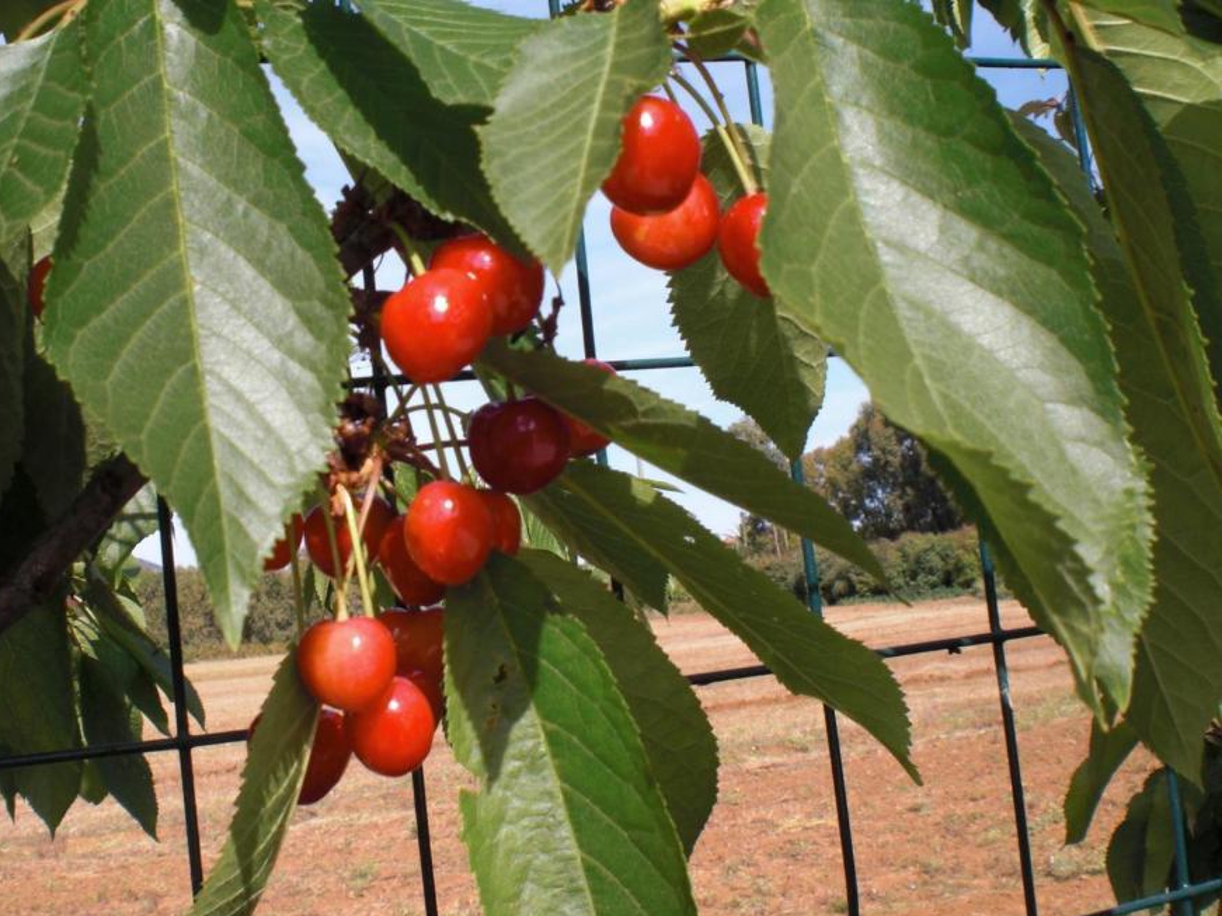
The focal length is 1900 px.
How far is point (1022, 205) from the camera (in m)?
0.32
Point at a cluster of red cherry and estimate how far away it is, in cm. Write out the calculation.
Location: (678, 198)
Edge pixels: (623, 121), (761, 296)
Span in pixels = √((761 - 623)² + (296 - 121)²) = 223 px
Real span ≈ 4.2 cm
Distance from the camera = focal length · real span / span in pixels = 1900 · 4.2 / 223 = 35.8 cm
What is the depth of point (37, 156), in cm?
33.0
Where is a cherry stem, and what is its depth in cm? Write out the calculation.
Location: (727, 122)
Edge pixels: (686, 46), (756, 191)
Span in pixels = √((756 - 686)² + (191 - 46)²) = 161 px
Real span ≈ 3.4 cm
Distance from the camera = focal length · real span / span in pixels = 1900 · 3.4 / 161 = 40.1 cm
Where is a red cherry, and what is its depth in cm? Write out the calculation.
Location: (654, 159)
Edge pixels: (639, 213), (671, 103)
Span in pixels = √((671 - 639)² + (213 - 103)²) = 115 px
Real span ≈ 2.0 cm
Distance from the camera = focal length · real span / span in pixels = 1900 · 2.0 / 115 = 33.0 cm
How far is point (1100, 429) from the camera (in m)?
0.31
